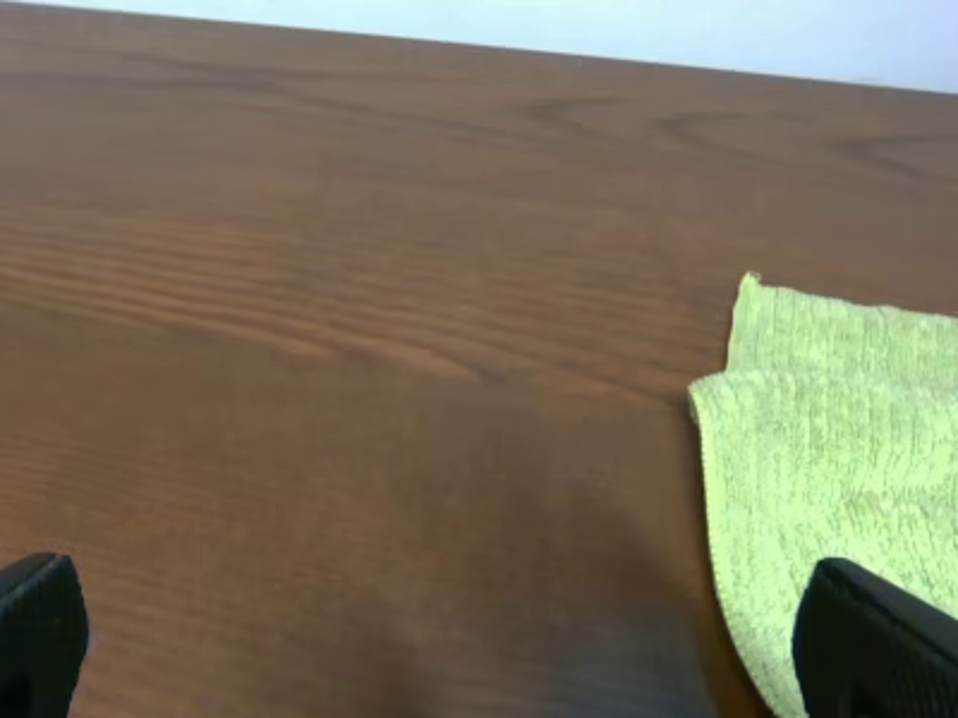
side-to-side offset of the cloth located at (925,451) from fingertips
0.187m to the right to line up with the cloth located at (925,451).

remaining TCP advance to the cloth located at (925,451)?
The cloth located at (925,451) is 0.173m ahead.

